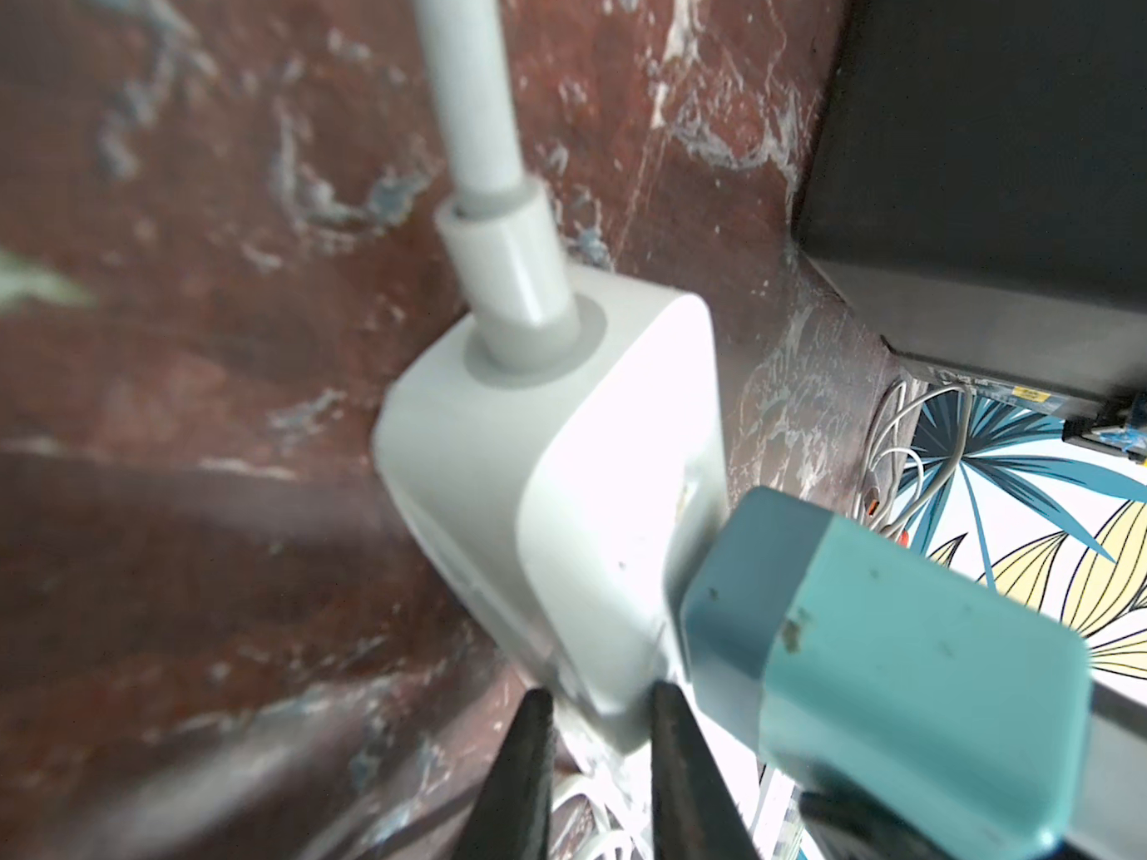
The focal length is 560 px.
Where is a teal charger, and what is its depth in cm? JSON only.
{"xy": [891, 680], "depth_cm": 6.8}
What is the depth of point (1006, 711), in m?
0.064
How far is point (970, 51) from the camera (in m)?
0.134
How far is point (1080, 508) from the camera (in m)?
0.596
